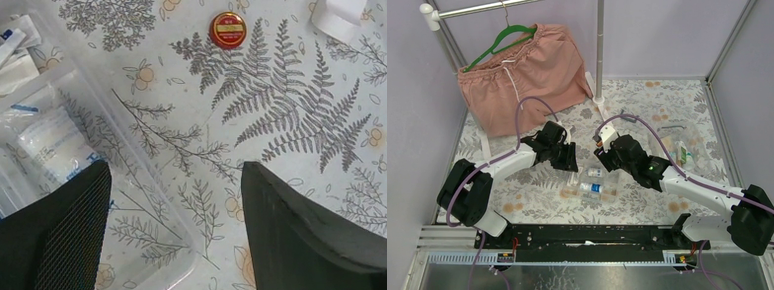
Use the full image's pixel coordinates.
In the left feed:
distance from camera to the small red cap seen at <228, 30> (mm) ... 298
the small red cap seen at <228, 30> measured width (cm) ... 2.6
